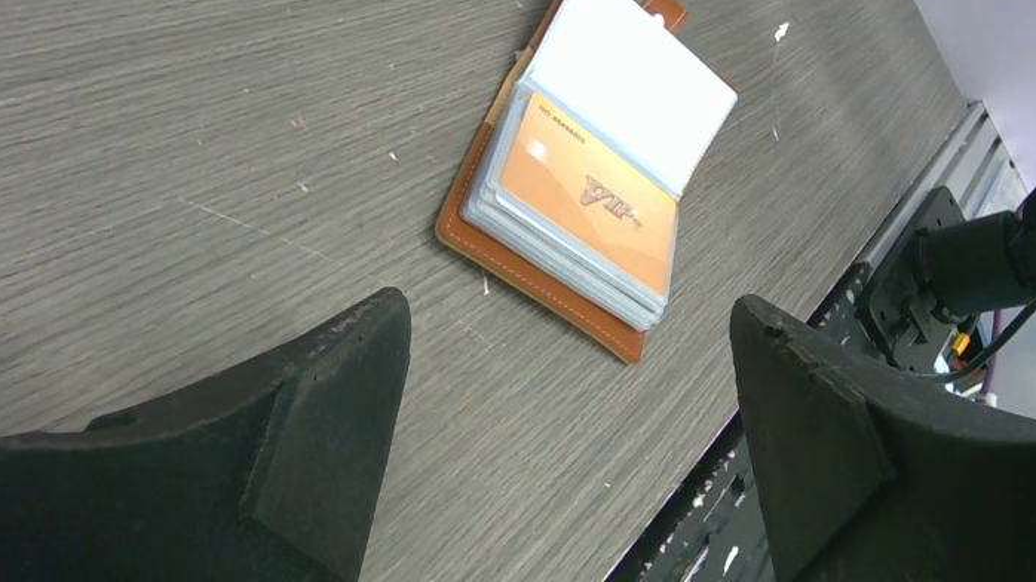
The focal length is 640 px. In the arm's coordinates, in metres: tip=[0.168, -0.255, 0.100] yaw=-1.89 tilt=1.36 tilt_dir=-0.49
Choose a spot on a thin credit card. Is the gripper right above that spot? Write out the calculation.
Thin credit card: at (567, 177)
Where the gripper would land: (412, 369)
Error right in the image ≈ 0.047 m
Error up in the image ≈ 0.079 m
Image right, in the arm's axes = (cos(yaw), sin(yaw)) = (cos(-1.89), sin(-1.89)) = (-0.314, -0.949)
Image up, in the arm's axes = (-sin(yaw), cos(yaw)) = (0.949, -0.314)
Move = error right × image right + error up × image up = 0.047 × (-0.314, -0.949) + 0.079 × (0.949, -0.314) = (0.060, -0.069) m
New position = tip + move = (0.168, -0.255) + (0.060, -0.069) = (0.228, -0.324) m
Distance to move = √(0.060² + (-0.069)²) = 0.091 m
Lined up (within 0.02 m)? 0.091 ≥ 0.02, so no
